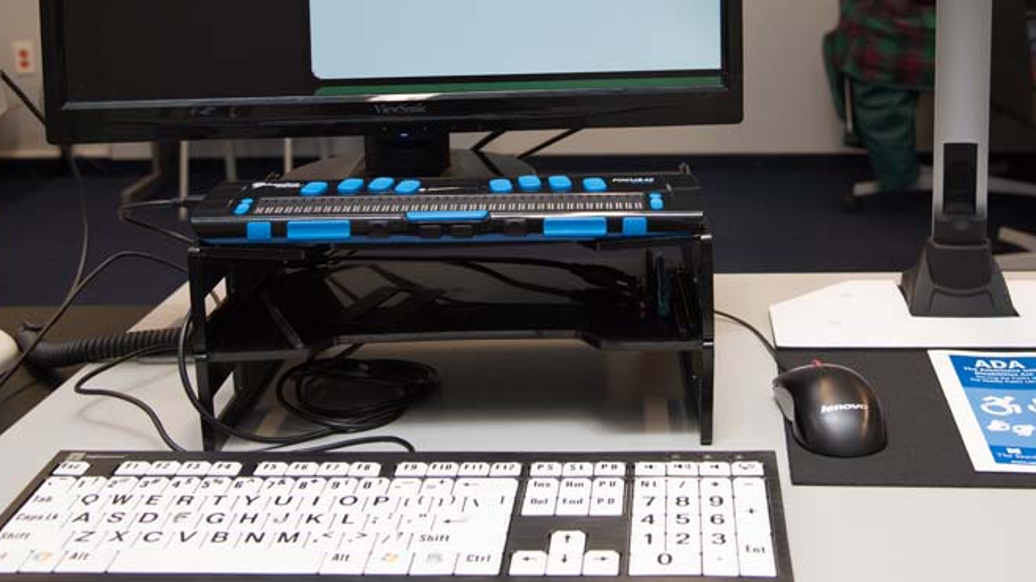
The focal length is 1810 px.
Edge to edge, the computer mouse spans 5.9 cm.
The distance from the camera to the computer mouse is 116.0 cm.
